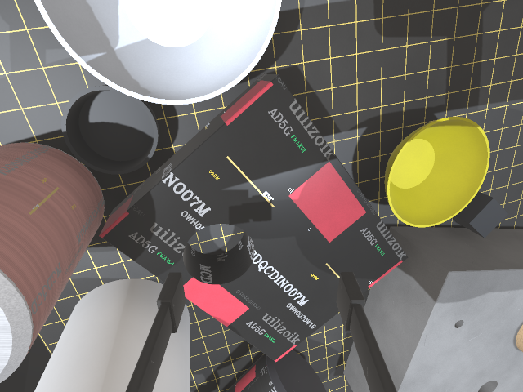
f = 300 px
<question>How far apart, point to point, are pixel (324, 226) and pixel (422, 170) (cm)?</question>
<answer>Approx. 10.1 cm</answer>
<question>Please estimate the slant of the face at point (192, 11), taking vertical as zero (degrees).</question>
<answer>Approx. 90°</answer>
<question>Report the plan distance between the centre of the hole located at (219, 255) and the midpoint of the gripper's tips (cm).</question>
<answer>Approx. 2.7 cm</answer>
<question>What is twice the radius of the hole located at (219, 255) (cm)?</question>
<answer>Approx. 4.6 cm</answer>
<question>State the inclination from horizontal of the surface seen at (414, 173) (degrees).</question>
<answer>Approx. 0°</answer>
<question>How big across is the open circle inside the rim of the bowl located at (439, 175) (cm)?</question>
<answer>Approx. 7.7 cm</answer>
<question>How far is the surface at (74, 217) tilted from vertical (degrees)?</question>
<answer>Approx. 0°</answer>
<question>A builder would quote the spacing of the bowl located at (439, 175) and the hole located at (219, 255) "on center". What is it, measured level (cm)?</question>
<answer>Approx. 15.9 cm</answer>
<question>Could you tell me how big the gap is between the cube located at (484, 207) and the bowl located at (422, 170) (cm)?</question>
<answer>Approx. 3.0 cm</answer>
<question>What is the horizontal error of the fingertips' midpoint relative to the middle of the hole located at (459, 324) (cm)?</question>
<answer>Approx. 18.6 cm</answer>
